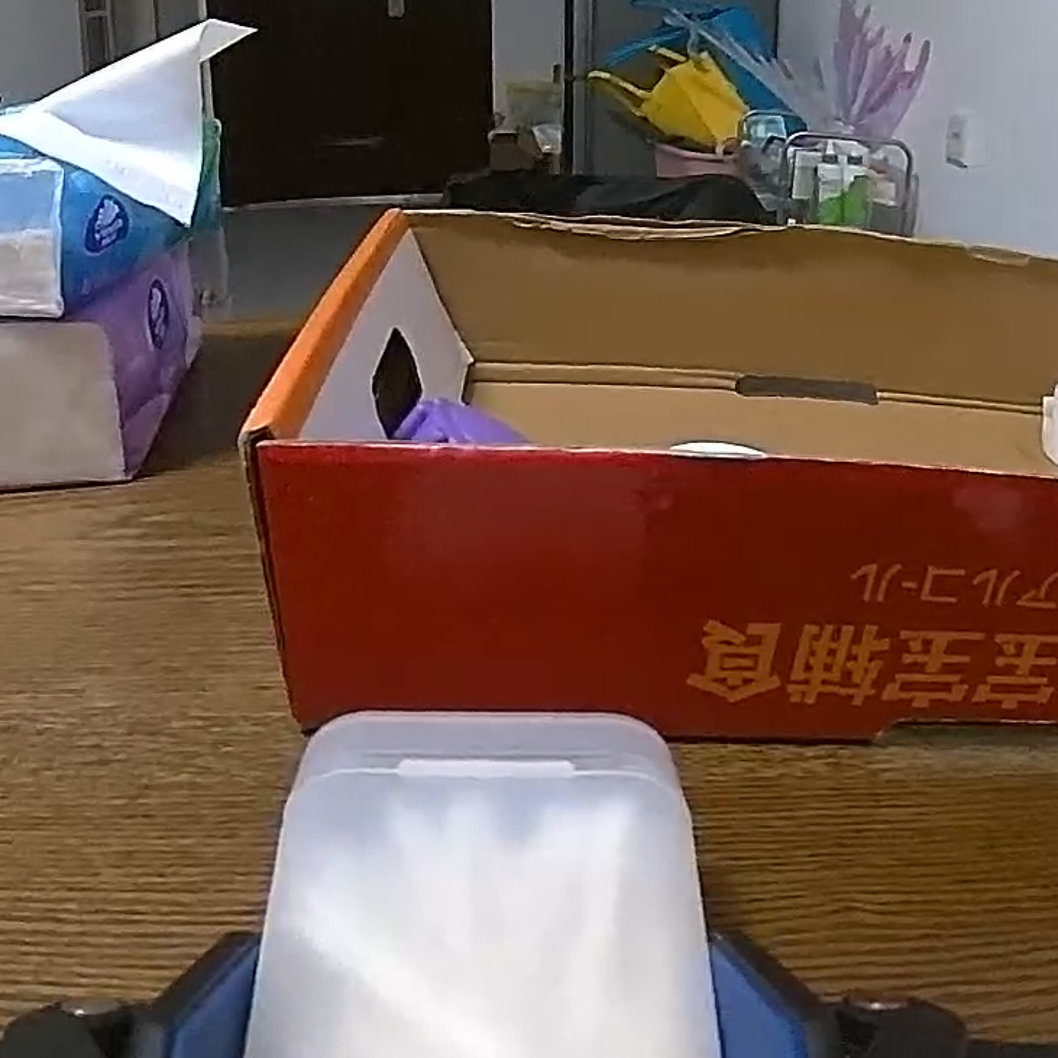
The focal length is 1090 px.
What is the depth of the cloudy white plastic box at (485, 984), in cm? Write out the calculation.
Real size ≈ 5.6 cm
Edges: (256, 983), (715, 986)
Size in pixels = √((715 − 256)² + (986 − 983)²) = 459 px
Distance = focal length × real size ÷ size in pixels = 1090 × 5.6 ÷ 459 = 13.3 cm
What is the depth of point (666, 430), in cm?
37.6
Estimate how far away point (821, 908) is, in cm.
19.6
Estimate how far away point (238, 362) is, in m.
0.444
